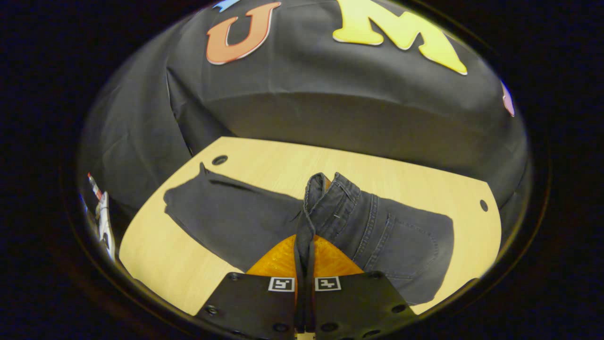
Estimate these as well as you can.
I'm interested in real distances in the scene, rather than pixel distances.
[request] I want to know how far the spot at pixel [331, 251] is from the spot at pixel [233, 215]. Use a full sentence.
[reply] The Euclidean distance from the spot at pixel [331, 251] to the spot at pixel [233, 215] measures 8.3 inches.
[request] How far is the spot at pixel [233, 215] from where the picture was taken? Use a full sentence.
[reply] From the viewpoint of this photo, the spot at pixel [233, 215] is 9.9 inches away.
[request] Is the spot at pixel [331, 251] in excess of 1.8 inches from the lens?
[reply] yes
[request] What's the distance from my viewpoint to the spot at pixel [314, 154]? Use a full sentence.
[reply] The camera depth at the spot at pixel [314, 154] is 16.9 inches.
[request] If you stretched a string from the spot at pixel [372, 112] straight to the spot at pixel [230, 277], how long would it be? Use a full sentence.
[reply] The real-world distance between the spot at pixel [372, 112] and the spot at pixel [230, 277] is approximately 16.0 inches.
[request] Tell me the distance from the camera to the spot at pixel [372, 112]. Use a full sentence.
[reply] The camera's distance to the spot at pixel [372, 112] comes out to 12.2 inches.
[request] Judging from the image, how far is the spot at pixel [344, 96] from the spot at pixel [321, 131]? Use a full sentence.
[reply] The direct distance between the spot at pixel [344, 96] and the spot at pixel [321, 131] works out to 5.4 inches.
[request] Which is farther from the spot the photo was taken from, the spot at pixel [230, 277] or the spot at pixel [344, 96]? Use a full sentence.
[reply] Out of the spot at pixel [230, 277] and the spot at pixel [344, 96], the one further from the camera is the spot at pixel [344, 96].
